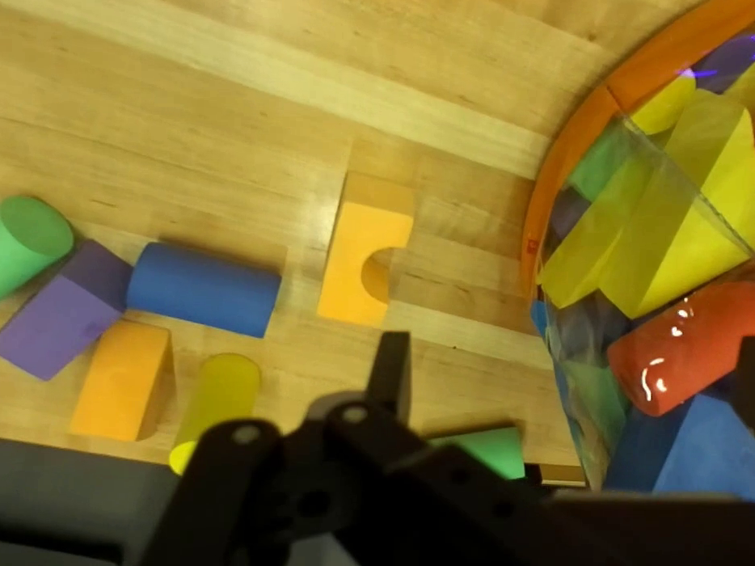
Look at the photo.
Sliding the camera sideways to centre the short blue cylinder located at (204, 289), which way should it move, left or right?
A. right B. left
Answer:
B
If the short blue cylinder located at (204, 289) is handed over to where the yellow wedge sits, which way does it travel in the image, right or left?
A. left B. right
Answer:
B
